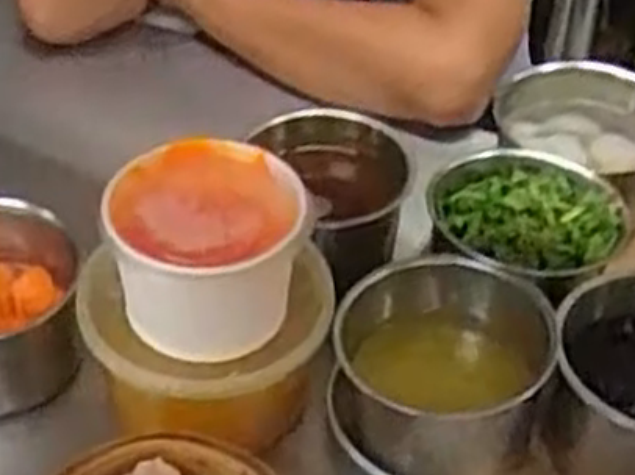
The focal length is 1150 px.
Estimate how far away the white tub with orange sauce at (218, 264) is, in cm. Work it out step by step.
Edges: (205, 137), (205, 363)
True size: about 12.8 cm
Size in the image = 363 - 137 = 226 px
Distance = focal length * true size / size in the image = 1150 * 12.8 / 226 = 65.1 cm
